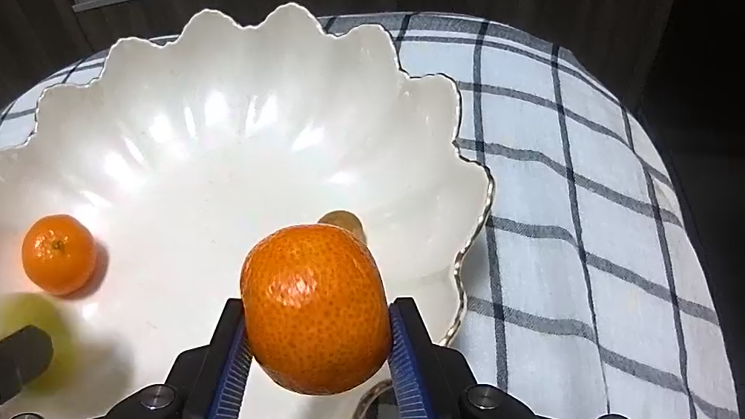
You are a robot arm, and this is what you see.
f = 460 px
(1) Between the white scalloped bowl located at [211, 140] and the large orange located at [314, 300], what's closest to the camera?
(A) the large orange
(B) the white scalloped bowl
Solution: (A)
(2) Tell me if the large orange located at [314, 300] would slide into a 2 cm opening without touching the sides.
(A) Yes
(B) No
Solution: (B)
